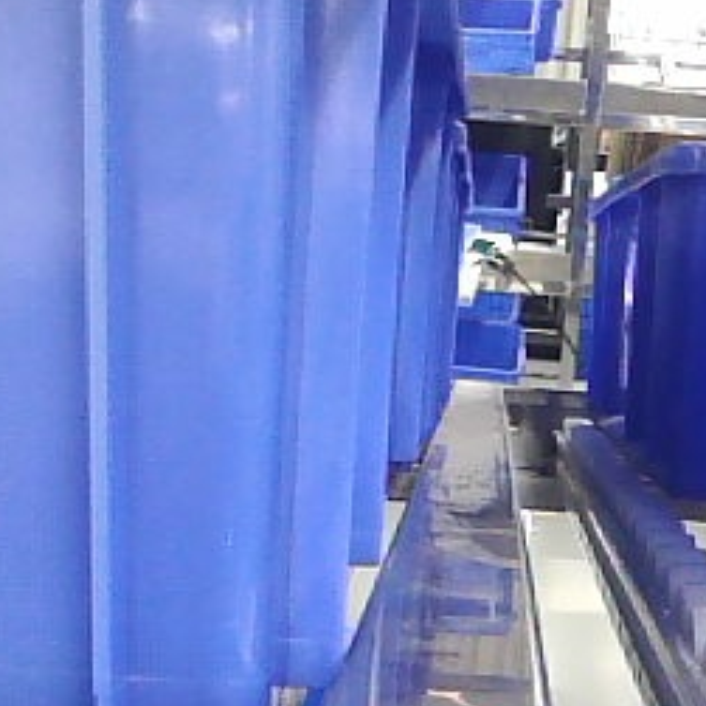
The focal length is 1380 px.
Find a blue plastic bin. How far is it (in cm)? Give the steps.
Location: (673, 353)
Endpoints: (676, 493), (683, 147)
Apparent span = √((683 − 676)² + (493 − 147)²) = 346 px
Real span ≈ 16.2 cm
Depth = focal length × real span ÷ apparent span = 1380 × 16.2 ÷ 346 = 64.6 cm
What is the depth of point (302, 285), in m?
0.269
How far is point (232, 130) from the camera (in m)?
0.222
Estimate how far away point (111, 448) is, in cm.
22.0
